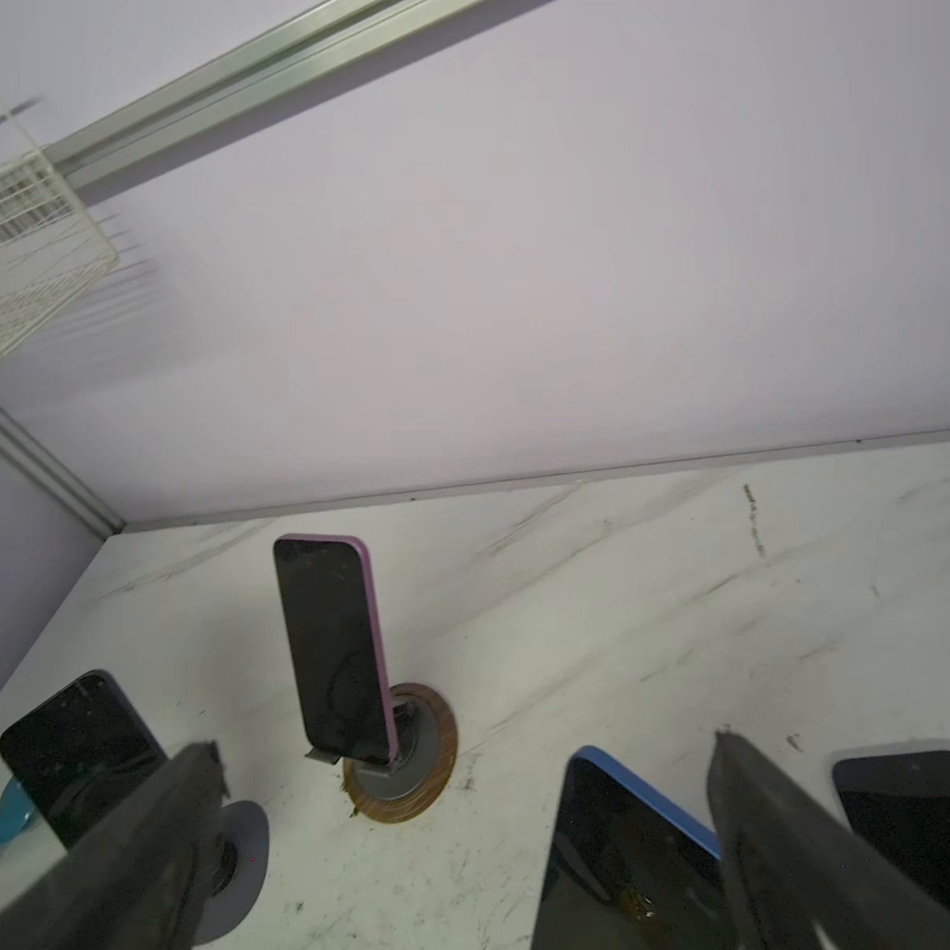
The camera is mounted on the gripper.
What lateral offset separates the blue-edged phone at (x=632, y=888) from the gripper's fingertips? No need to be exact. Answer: right 6 centimetres
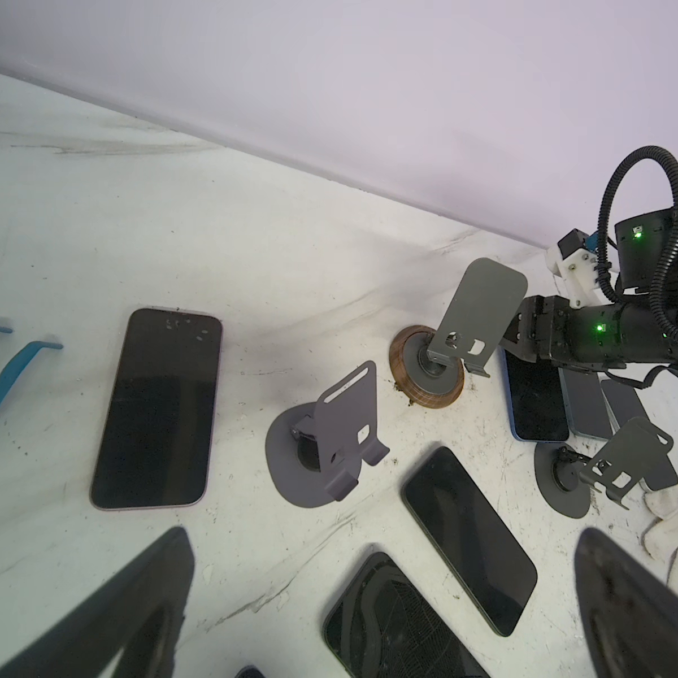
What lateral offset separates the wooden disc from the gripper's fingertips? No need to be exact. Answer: right 4 centimetres
